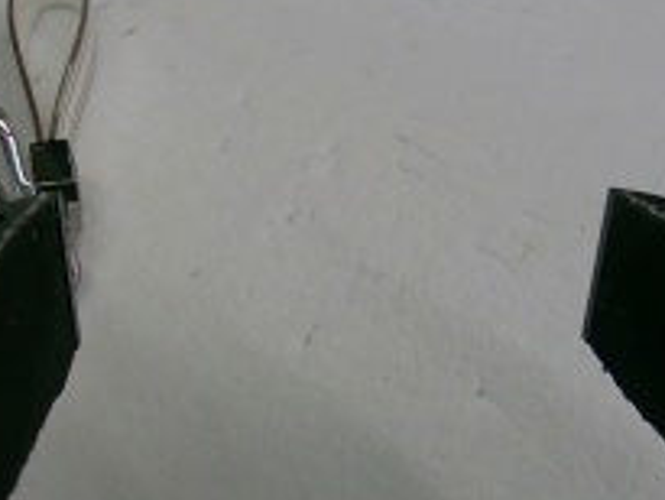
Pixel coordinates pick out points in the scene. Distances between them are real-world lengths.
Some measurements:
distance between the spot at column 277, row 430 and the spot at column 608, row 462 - 6.7 cm.
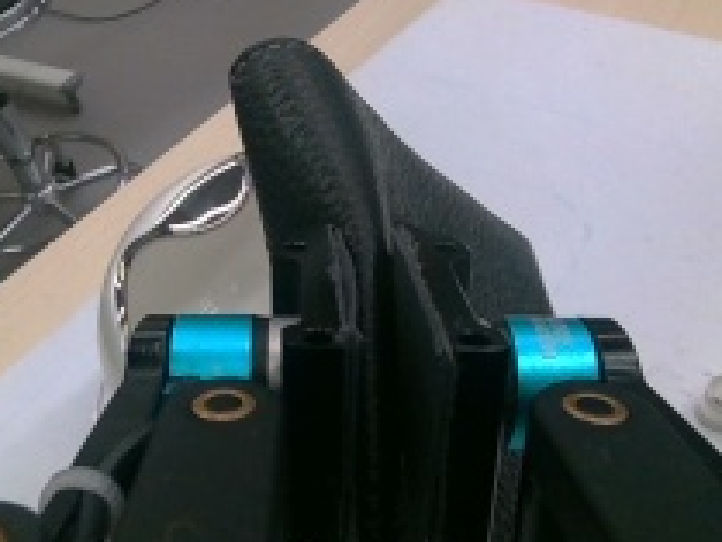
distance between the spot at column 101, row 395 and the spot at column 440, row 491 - 28.4 cm.
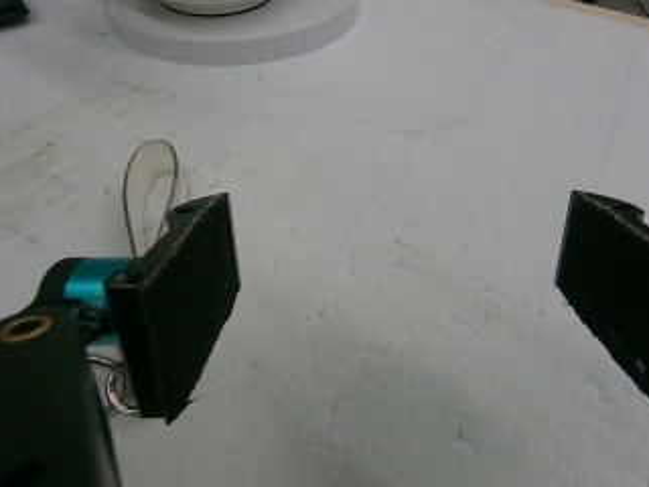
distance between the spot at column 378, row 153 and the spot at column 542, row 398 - 12.6 cm.
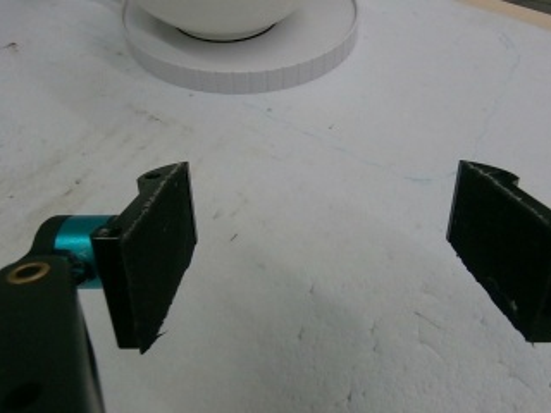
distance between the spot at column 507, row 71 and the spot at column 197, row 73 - 20.4 cm.
